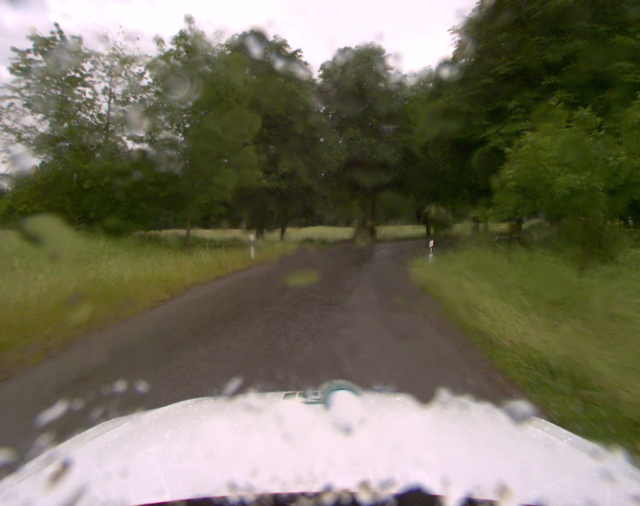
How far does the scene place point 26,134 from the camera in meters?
16.3

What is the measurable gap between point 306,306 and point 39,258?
549 centimetres

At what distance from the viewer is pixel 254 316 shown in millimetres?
7375

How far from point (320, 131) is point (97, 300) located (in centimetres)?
2234

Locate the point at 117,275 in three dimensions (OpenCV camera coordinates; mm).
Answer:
(-4236, 447, 9187)

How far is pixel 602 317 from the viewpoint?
19.1ft

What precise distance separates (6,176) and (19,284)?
11.4 meters

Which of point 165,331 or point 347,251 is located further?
point 347,251

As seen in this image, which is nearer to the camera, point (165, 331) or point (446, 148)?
point (165, 331)

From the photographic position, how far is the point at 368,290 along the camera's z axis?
35.3 feet

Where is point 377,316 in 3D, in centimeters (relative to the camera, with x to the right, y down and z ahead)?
(99, 106, 766)

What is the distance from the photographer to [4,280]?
7210 millimetres

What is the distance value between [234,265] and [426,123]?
37.9ft

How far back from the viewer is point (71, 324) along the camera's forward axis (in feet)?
21.3

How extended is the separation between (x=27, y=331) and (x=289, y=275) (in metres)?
8.19

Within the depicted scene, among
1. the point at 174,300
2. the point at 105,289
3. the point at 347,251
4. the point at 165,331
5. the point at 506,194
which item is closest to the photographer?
the point at 165,331

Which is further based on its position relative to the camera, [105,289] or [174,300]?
[174,300]

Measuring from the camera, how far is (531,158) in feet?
34.0

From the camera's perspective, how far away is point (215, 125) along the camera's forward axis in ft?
51.8

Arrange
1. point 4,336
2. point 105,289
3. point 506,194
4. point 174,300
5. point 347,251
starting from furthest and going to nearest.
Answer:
1. point 347,251
2. point 506,194
3. point 174,300
4. point 105,289
5. point 4,336

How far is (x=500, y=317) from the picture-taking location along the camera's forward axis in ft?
19.5

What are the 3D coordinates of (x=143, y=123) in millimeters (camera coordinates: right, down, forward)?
(-6856, -4942, 16678)

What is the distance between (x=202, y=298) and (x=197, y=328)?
2.69 m
